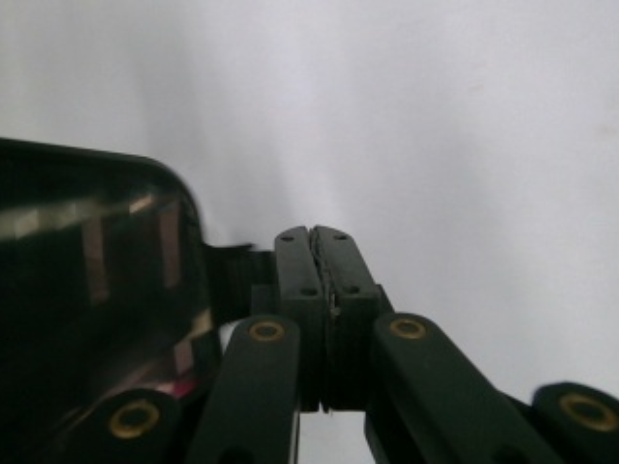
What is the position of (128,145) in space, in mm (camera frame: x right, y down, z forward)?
(-95, -45, 213)

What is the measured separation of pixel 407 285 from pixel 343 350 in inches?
5.69

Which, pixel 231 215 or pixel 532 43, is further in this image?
pixel 532 43

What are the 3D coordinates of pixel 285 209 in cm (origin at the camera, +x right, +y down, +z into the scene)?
(-1.3, -1.1, 21.6)

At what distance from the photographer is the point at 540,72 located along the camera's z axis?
0.238 meters

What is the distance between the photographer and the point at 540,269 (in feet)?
0.732

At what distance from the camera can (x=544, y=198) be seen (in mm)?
228

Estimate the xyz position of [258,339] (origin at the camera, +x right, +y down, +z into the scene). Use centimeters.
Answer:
(-0.9, 1.8, 6.9)

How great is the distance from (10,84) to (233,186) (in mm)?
132

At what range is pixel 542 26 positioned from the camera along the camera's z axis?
0.242 metres

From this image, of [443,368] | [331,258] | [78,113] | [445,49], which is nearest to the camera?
[443,368]

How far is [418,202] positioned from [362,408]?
15.8 cm

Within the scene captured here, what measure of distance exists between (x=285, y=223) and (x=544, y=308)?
13.7 centimetres

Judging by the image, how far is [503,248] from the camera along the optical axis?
0.732ft

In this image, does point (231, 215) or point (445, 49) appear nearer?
point (231, 215)

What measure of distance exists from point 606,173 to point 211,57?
0.714 ft

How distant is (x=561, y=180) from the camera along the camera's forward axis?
23.0 centimetres

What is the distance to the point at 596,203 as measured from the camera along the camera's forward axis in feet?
0.755

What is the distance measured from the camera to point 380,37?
23.3 centimetres

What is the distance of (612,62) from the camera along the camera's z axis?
242mm

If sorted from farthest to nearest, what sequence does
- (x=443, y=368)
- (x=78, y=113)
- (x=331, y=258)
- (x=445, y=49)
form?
(x=445, y=49) > (x=78, y=113) > (x=331, y=258) > (x=443, y=368)

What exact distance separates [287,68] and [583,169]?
0.541 ft

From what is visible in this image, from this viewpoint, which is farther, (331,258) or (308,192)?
(308,192)
